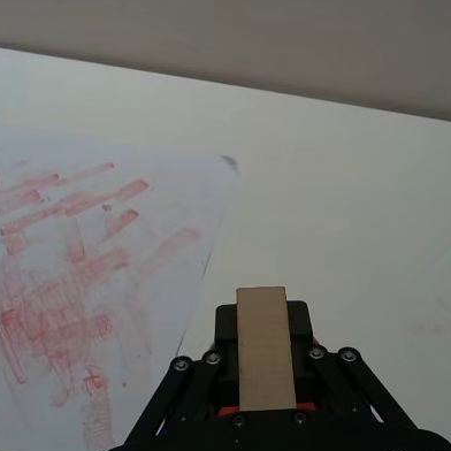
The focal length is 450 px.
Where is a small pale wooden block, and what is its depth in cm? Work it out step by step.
Pixel: (265, 346)
Edge pixels: (239, 349), (291, 347)
Size in the image = sqrt((291 - 239)^2 + (349 - 347)^2) = 52 px
Actual size ≈ 1.6 cm
Distance from the camera = focal length * actual size / size in the image = 450 * 1.6 / 52 = 13.8 cm
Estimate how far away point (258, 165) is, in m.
0.319
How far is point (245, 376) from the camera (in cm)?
13.7
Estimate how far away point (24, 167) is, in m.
0.316
